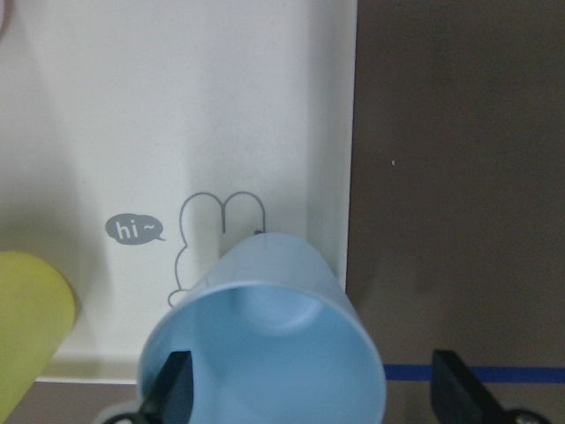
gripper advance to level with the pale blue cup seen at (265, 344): 1.4 inches
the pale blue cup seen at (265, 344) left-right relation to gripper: Left
